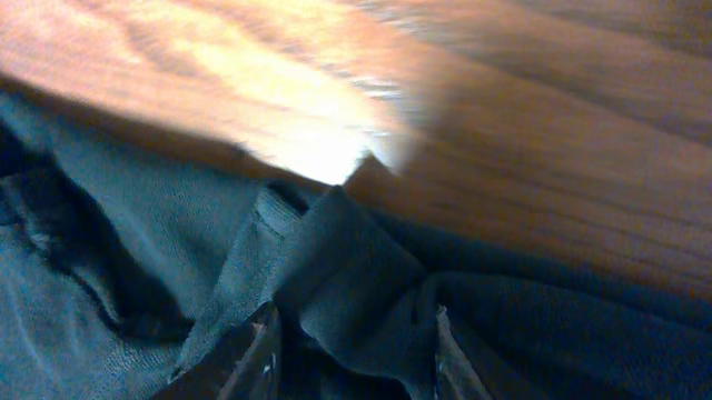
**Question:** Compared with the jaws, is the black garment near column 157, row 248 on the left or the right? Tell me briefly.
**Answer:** Easy: left.

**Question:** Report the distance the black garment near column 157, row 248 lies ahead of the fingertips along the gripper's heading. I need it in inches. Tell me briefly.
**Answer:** The black garment near column 157, row 248: 1.3 inches.

